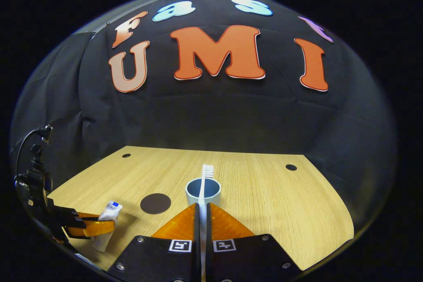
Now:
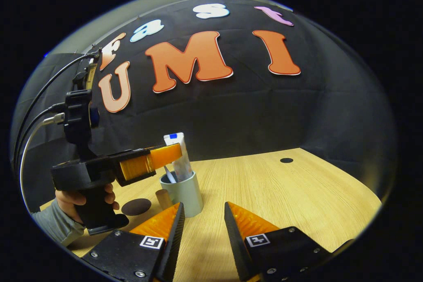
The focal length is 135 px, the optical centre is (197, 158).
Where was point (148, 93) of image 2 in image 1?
[167, 78]
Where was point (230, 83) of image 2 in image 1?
[258, 84]
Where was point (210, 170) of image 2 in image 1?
[222, 166]
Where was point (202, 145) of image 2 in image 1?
[215, 139]
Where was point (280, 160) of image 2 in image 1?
[286, 166]
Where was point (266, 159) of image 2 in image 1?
[273, 162]
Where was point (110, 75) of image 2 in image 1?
[123, 53]
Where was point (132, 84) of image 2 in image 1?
[150, 66]
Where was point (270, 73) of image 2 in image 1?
[300, 84]
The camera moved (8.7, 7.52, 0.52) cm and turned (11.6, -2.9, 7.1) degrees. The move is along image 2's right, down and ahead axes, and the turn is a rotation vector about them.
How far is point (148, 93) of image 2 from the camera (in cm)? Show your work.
In image 1: (167, 78)
Lens distortion: too large to triangulate
Depth ≈ 52.5 cm
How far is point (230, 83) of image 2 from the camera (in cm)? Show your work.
In image 1: (258, 84)
Lens distortion: too large to triangulate
Depth ≈ 44.0 cm
